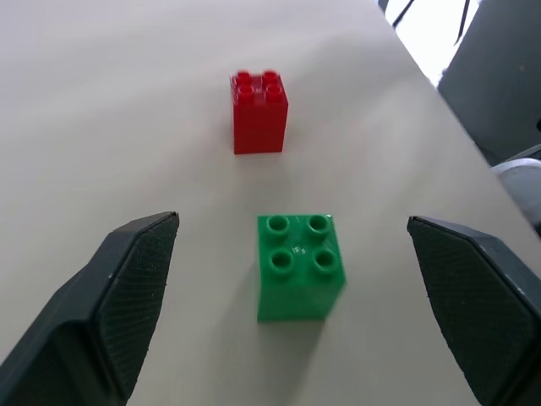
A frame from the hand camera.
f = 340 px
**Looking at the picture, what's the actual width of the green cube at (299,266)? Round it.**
3 cm

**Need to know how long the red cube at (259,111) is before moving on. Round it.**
5 cm

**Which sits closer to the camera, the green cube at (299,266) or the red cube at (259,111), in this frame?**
the green cube

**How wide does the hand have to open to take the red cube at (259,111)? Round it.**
3 cm

